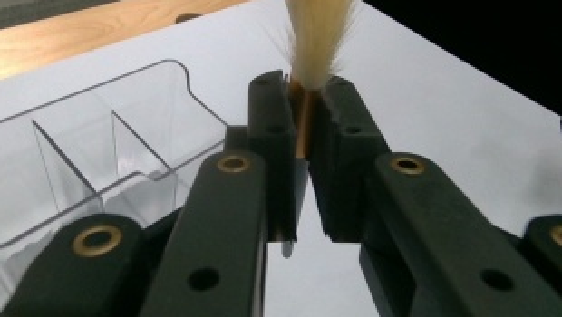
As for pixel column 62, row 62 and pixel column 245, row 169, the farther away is pixel column 62, row 62.
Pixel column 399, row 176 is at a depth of 0.076 metres.
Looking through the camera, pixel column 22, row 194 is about 0.211 metres away.
